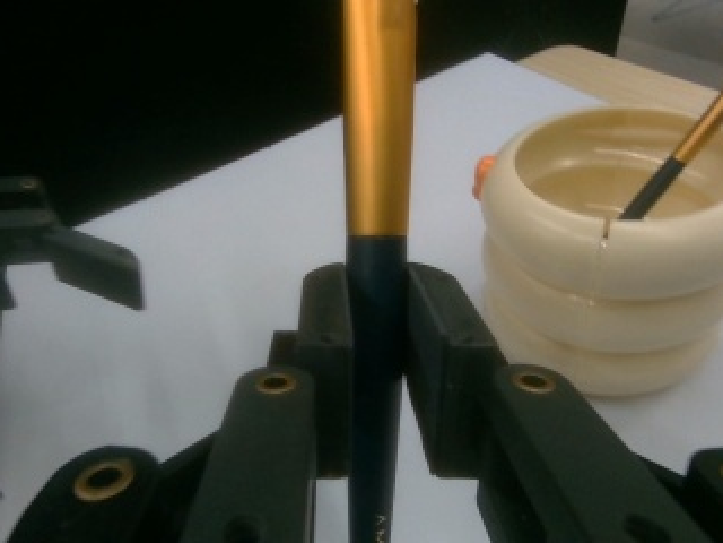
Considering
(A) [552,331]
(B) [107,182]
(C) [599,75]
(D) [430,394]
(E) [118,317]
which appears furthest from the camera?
(B) [107,182]

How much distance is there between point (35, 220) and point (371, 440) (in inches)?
6.33

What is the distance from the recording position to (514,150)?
0.213 metres

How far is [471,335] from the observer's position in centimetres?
7.2

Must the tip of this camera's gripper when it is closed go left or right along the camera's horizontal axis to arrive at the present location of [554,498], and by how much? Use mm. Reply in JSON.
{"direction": "right", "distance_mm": 18}

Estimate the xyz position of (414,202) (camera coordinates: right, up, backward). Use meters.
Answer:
(0.038, 0.050, -0.362)

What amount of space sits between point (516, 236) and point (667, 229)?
0.161ft

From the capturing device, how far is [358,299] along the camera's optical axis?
0.087m

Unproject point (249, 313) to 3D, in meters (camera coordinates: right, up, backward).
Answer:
(-0.072, -0.027, -0.311)

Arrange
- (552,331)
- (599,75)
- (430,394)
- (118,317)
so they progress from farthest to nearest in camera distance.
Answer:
(599,75) > (118,317) > (552,331) > (430,394)

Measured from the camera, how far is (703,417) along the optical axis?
219 millimetres

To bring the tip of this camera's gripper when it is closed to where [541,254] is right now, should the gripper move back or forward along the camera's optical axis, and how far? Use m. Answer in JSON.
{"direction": "forward", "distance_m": 0.074}

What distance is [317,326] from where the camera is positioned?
0.072m

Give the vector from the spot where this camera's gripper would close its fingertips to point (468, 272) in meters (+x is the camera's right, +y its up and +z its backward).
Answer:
(0.063, 0.006, -0.191)

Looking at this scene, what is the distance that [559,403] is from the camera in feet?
0.208

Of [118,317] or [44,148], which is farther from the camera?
[44,148]

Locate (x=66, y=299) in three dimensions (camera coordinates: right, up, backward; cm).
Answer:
(-22.2, -2.1, -35.4)

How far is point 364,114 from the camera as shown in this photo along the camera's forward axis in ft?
0.265

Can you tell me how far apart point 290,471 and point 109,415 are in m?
0.269

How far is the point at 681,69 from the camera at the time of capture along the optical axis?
204.8cm

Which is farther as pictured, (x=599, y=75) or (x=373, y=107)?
(x=599, y=75)

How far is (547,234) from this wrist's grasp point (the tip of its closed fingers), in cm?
9.7

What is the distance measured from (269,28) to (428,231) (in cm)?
34.2

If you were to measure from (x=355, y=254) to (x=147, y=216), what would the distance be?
0.380m

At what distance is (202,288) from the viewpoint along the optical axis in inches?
13.19

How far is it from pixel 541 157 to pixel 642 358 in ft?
0.317
